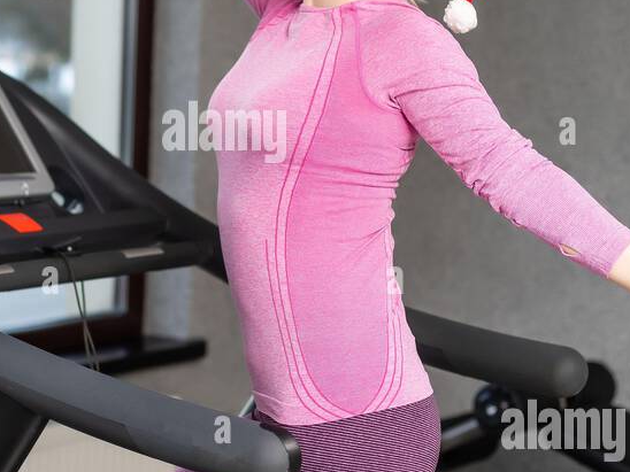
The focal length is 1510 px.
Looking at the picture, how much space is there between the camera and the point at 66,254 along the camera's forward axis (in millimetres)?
2017

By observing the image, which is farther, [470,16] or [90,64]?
[90,64]

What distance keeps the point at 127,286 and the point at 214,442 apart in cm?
215

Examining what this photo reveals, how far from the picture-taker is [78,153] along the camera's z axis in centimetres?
223

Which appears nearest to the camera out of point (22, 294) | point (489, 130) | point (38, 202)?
point (489, 130)

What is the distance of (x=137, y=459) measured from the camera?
3.37 metres

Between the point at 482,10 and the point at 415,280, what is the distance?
0.72 meters

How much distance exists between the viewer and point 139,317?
3.67 meters

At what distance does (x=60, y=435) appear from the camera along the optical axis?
3.17 m

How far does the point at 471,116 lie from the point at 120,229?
0.66 m

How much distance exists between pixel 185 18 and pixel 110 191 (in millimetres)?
1425

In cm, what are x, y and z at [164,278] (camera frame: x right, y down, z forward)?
(-37, 10, 367)

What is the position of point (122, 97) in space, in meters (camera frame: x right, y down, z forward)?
(-0.46, -0.34, 3.62)

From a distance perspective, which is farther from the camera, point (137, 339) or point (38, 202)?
point (137, 339)

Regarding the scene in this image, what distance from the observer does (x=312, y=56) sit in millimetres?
1760

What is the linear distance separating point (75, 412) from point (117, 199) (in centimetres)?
68

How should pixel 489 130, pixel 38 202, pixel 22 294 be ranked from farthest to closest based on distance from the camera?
pixel 22 294, pixel 38 202, pixel 489 130

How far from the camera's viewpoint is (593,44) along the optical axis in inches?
144

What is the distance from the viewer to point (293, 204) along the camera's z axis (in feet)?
5.72

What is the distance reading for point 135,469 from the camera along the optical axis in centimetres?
335

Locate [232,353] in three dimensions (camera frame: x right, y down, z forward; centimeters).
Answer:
(-21, 29, 379)

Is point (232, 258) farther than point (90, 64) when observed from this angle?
No

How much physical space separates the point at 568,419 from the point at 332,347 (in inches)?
62.8
